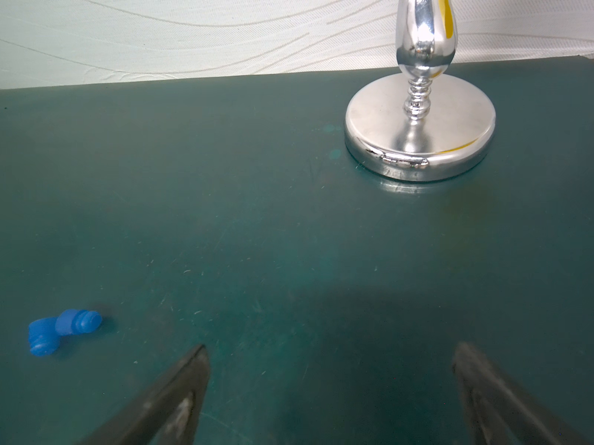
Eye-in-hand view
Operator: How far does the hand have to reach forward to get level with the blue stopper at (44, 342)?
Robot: around 0.050 m
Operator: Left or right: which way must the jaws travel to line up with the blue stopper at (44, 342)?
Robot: left
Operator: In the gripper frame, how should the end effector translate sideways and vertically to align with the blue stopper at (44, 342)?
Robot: 0.191 m left, 0.056 m down
